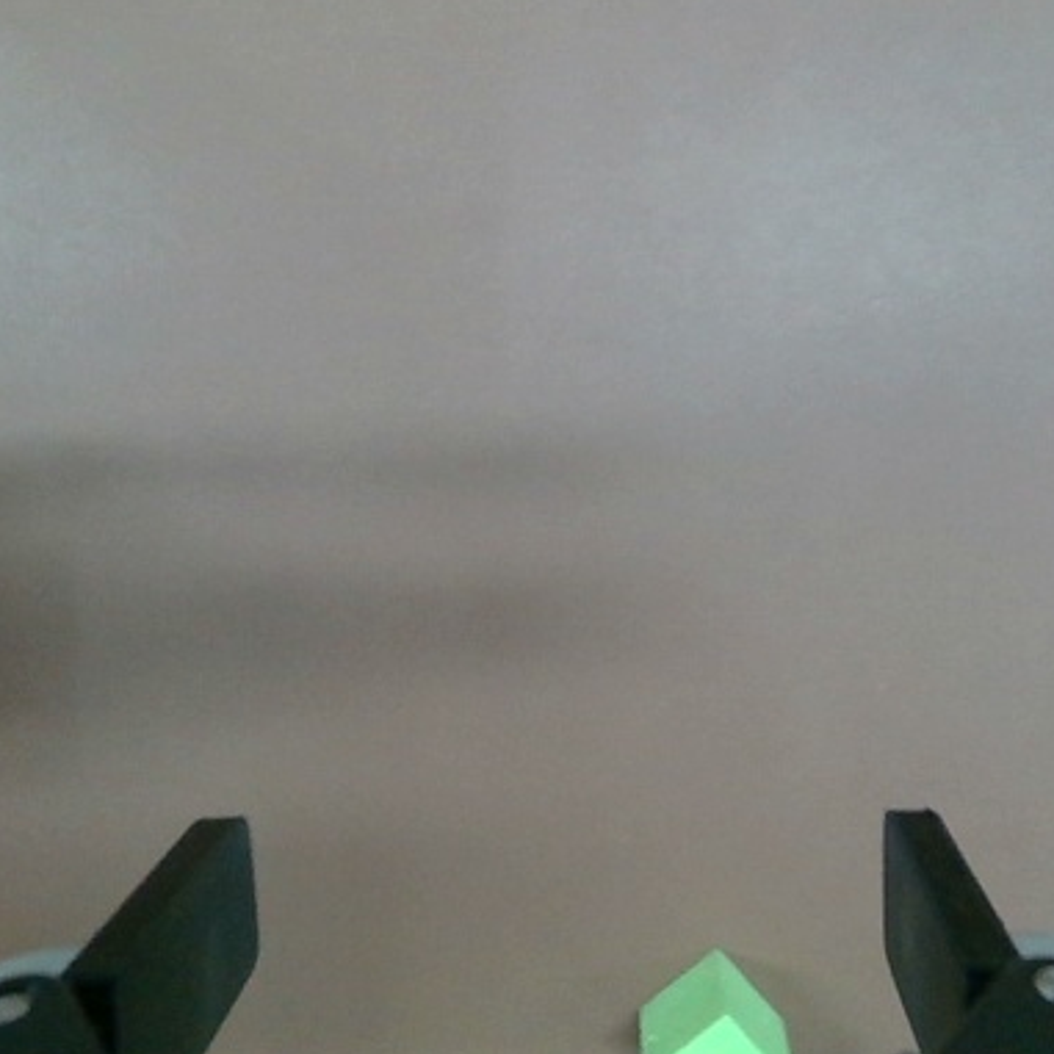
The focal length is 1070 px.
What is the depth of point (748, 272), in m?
0.582
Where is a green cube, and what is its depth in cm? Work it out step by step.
Pixel: (712, 1036)
Opposite edges: (640, 1022), (781, 1022)
Apparent size = 781 - 640 = 141 px
Physical size ≈ 8.1 cm
Distance from the camera = focal length * physical size / apparent size = 1070 * 8.1 / 141 = 61.5 cm
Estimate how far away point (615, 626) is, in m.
0.607
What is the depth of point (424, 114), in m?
0.575
